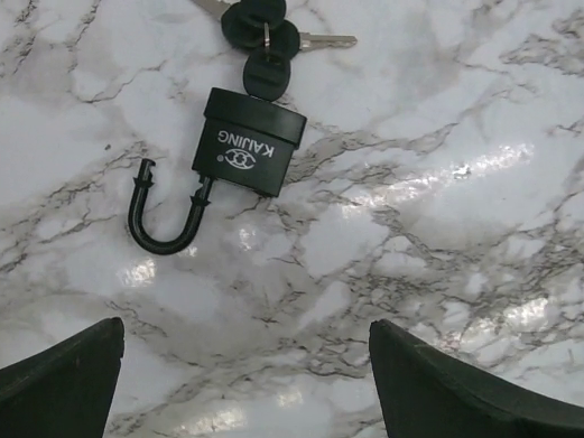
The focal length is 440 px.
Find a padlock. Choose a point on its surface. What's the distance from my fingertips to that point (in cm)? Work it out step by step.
Where the fingertips would meet: at (245, 329), depth ≈ 14.9 cm
Padlock: at (250, 140), depth ≈ 24.3 cm
Forward = object depth − fingertip depth = 24.3 − 14.9 = 9.4 cm
Right of the fingertips ≈ -0.1 cm
Down from the fingertips ≈ -9.3 cm
Distance = √(forward² + right² + down²) = √(9.4² + (-0.1)² + (-9.3)²) = 13.2 cm
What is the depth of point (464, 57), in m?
0.279
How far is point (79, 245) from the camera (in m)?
0.263
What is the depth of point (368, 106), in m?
0.275
